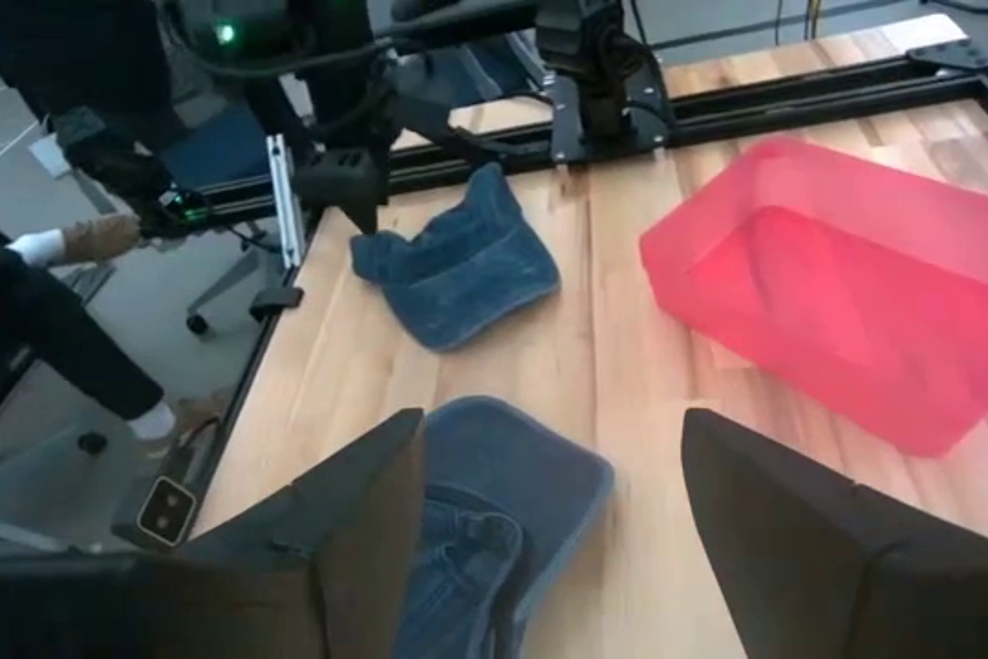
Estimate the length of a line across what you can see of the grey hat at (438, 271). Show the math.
Real span: about 15.8 cm
Edge pixels: (389, 301), (526, 221)
Span in the image = sqrt((526 - 389)^2 + (301 - 221)^2) = 159 px
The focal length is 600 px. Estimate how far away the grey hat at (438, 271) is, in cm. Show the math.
Depth = focal length * real span / span in the image = 600 * 15.8 / 159 = 59.6 cm
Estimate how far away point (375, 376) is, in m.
0.549
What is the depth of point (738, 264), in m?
0.527
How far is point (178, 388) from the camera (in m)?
1.894
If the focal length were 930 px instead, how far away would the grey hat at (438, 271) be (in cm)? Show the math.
Depth = focal length * real span / span in the image = 930 * 15.8 / 159 = 92.4 cm
